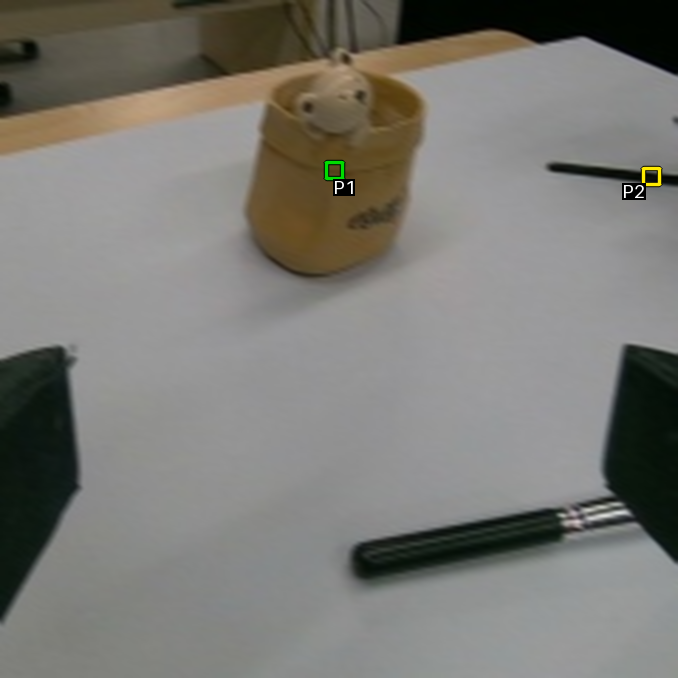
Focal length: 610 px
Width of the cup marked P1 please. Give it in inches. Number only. 2.9
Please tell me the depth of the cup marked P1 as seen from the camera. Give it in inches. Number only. 10.7
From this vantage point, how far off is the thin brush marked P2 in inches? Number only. 16.3
